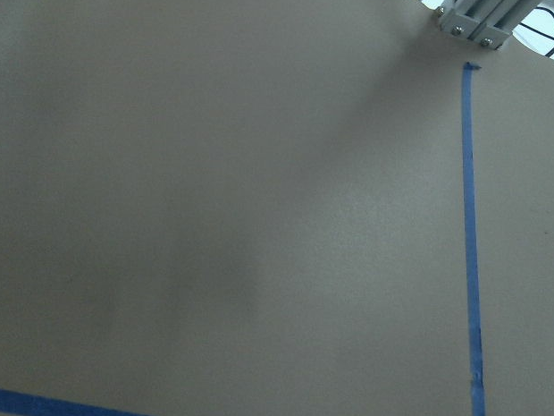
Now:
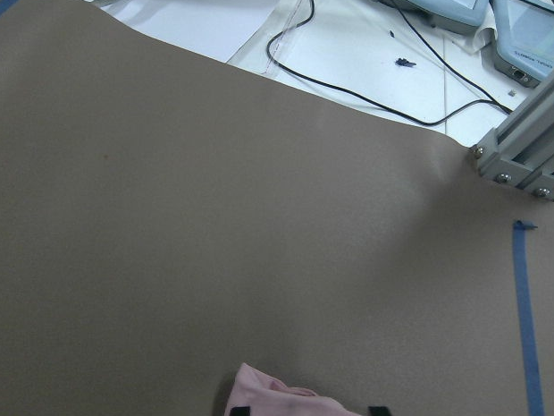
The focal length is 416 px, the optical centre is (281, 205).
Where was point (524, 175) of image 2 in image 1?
[474, 27]
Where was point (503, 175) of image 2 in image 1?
[458, 28]
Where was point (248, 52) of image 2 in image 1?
out of view
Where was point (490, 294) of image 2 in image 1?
[442, 112]
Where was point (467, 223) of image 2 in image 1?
[429, 64]
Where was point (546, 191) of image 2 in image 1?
[490, 40]
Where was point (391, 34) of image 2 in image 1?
out of view
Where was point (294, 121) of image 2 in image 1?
out of view
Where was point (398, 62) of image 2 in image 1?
out of view
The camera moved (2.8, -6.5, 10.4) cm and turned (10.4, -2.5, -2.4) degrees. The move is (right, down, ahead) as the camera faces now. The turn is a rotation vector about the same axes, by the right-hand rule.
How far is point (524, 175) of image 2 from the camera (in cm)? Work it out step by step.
Match in image 1: (474, 27)
Lens distortion: small
Corrected for the turn = (474, 27) rotated by (-10.4, 2.5, 2.4) degrees = (490, 116)
Disparity in y = 116 − 175 = -59 px
Pixels from centre = 116 − 205 = -89 px
Depth = (focal length × move down − pixels from centre × move ahead) / disparity = (416 × (-6.5) − (-89) × 10.4) / (-59) = (-2704 − (-925.6)) / (-59) = -1778.4 / (-59) = 30.1 cm
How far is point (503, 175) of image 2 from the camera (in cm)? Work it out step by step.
Match in image 1: (458, 28)
Lens distortion: small
Corrected for the turn = (458, 28) rotated by (-10.4, 2.5, 2.4) degrees = (475, 117)
Disparity in y = 117 − 175 = -58 px
Pixels from centre = 117 − 205 = -88 px
Depth = (focal length × move down − pixels from centre × move ahead) / disparity = (416 × (-6.5) − (-88) × 10.4) / (-58) = (-2704 − (-915.2)) / (-58) = -1788.8 / (-58) = 30.8 cm
